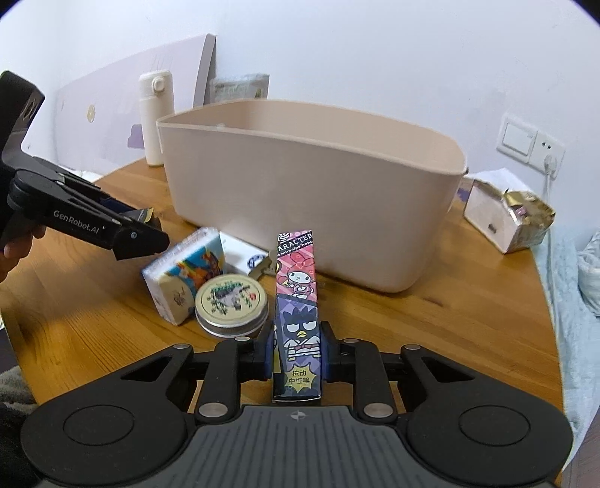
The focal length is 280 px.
<question>When you look at this picture and think about how far things are from the camera, which would you say is nearer, the beige tub or the cartoon-printed carton located at x=296, y=314?</question>
<answer>the cartoon-printed carton</answer>
